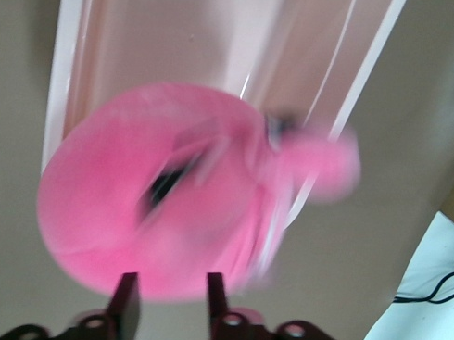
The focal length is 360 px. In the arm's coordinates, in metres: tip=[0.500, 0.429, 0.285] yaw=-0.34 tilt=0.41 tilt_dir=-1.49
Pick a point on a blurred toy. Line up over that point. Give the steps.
Blurred toy: pixel (166, 196)
Spot straight below the gripper: (170, 281)
Gap right in the image ≈ 0.004 m
Gap up in the image ≈ 0.026 m
Image right, in the arm's axes = (cos(yaw), sin(yaw)) = (cos(-0.34), sin(-0.34)) = (0.943, -0.333)
Image up, in the arm's axes = (-sin(yaw), cos(yaw)) = (0.333, 0.943)
Move = gap right * image right + gap up * image up = 0.004 * (0.943, -0.333) + 0.026 * (0.333, 0.943) = (0.012, 0.023) m
Goal = tip + move = (0.500, 0.429) + (0.012, 0.023) = (0.512, 0.452) m
Distance to move = sqrt(0.012^2 + 0.023^2) = 0.026 m
Already lined up (within 0.02 m)? 0.026 >= 0.02, so no
